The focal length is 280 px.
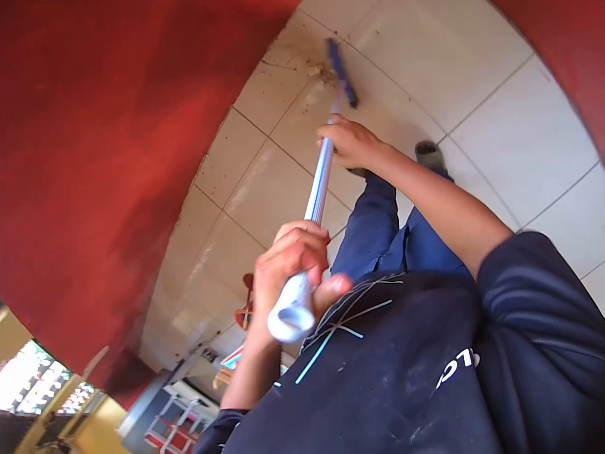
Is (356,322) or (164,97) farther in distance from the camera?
(164,97)

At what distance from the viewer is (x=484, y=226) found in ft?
1.068

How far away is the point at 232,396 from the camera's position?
0.320 m

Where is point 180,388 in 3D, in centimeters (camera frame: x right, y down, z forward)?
(-129.3, 164.8, 232.9)

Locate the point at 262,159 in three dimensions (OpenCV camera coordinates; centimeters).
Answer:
(-62.3, -103.9, 422.9)

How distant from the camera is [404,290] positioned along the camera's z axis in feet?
1.023

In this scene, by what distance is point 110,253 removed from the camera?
1.206 metres

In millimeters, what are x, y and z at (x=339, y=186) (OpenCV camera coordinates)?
(172, -189, 1279)

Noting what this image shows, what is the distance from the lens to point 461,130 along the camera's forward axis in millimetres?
984

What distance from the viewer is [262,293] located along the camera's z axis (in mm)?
253

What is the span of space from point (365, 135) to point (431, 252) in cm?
24.6

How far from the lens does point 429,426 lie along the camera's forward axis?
127 millimetres

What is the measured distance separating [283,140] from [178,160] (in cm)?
56.4

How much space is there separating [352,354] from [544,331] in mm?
179

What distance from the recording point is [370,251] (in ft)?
2.211

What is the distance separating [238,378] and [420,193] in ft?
1.182

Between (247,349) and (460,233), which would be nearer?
(247,349)

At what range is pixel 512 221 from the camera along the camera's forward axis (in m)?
1.032

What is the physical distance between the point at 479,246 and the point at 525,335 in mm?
212

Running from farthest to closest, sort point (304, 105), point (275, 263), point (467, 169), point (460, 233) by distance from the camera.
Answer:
point (304, 105)
point (467, 169)
point (460, 233)
point (275, 263)

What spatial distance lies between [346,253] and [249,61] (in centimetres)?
102.3

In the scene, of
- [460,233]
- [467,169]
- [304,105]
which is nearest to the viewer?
[460,233]
